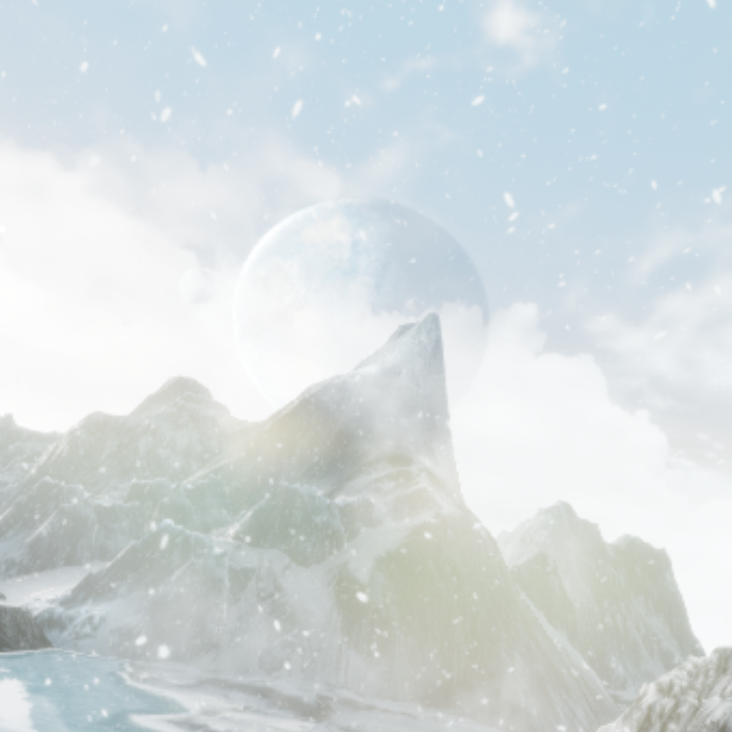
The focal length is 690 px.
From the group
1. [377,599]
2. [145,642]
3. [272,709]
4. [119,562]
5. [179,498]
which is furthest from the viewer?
[179,498]

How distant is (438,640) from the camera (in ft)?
106

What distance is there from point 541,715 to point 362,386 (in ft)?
120

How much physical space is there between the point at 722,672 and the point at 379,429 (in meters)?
44.2

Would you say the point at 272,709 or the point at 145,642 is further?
the point at 145,642

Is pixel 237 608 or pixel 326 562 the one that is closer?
pixel 237 608

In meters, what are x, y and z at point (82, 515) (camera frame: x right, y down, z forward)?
(-17.55, 9.55, 40.99)

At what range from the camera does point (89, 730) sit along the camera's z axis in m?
14.1

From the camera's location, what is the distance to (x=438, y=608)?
110 ft

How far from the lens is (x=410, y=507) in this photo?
1727 inches

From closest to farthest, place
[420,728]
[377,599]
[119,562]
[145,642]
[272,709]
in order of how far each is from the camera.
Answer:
[272,709]
[420,728]
[145,642]
[119,562]
[377,599]

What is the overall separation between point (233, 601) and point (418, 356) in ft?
127

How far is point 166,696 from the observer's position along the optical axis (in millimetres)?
19634

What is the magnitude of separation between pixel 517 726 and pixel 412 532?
1211cm

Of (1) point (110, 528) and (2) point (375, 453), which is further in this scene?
(2) point (375, 453)

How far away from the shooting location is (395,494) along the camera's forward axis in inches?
1788

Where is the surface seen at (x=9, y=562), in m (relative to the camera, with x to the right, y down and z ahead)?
(-20.04, 11.29, 36.68)

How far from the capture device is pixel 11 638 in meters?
21.6

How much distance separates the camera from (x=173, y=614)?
92.0ft

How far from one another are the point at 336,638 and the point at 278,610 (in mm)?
3142

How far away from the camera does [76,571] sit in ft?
122

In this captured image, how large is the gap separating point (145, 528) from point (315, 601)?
17.7m

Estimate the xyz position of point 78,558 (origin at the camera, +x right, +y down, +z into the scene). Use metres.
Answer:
(-17.09, 11.69, 38.94)
